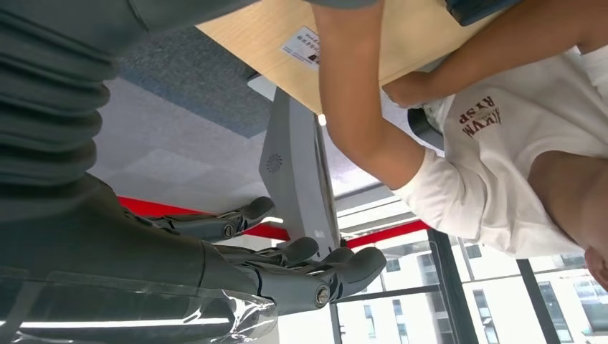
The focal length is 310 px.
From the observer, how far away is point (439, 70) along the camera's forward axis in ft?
1.982

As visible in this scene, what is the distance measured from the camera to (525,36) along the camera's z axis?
1.634ft

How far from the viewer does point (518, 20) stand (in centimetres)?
49.7

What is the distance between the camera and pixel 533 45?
1.645ft

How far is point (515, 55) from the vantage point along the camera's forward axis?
1.703ft

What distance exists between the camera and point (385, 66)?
56.7 centimetres

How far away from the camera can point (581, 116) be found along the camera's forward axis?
0.507 m

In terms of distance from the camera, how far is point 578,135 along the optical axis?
503 mm
